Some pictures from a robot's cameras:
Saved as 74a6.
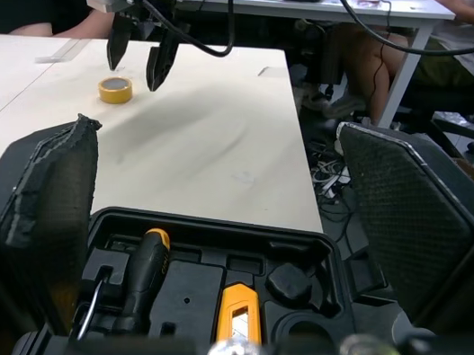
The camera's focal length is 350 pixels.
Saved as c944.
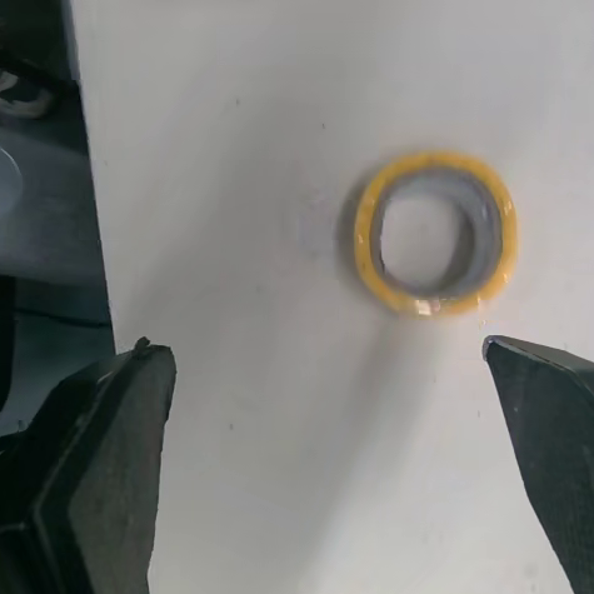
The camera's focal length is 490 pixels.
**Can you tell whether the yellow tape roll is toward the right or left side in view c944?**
right

